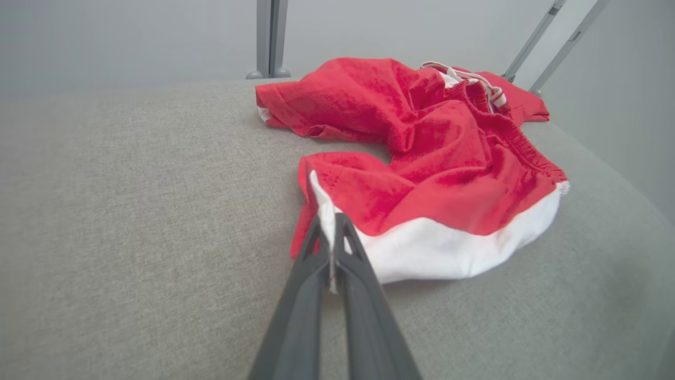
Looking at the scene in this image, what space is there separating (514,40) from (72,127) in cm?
121.3

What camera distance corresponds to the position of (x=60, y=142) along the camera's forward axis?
0.192 metres

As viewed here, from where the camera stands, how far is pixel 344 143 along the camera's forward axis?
0.822 ft

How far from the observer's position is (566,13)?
2.813ft

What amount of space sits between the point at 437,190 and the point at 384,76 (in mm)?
125

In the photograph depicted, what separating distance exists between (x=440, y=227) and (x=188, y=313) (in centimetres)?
14.4

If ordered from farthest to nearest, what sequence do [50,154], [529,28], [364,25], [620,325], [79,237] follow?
[529,28] > [364,25] > [620,325] > [50,154] > [79,237]

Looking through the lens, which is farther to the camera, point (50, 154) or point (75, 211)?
point (50, 154)

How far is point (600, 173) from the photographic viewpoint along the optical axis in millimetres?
355

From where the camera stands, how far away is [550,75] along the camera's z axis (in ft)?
3.033

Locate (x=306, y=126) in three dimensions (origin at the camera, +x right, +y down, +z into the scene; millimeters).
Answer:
(-27, -53, 240)

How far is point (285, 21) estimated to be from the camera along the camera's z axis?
1.751 ft

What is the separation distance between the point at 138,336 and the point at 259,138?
0.532 feet

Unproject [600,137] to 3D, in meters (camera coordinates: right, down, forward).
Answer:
(0.834, -0.151, 0.789)

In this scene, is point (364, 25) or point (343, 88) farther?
point (364, 25)

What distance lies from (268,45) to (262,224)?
504mm

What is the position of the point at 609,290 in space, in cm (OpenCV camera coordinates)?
(24.6, 9.5, 22.2)

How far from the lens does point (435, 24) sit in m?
0.713

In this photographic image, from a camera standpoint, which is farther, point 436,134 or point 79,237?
point 436,134

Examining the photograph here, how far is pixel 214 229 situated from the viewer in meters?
0.165

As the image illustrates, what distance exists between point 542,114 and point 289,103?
0.454 metres

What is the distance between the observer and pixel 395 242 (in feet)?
0.443

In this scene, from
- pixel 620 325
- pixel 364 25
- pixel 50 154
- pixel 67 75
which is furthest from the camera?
pixel 364 25
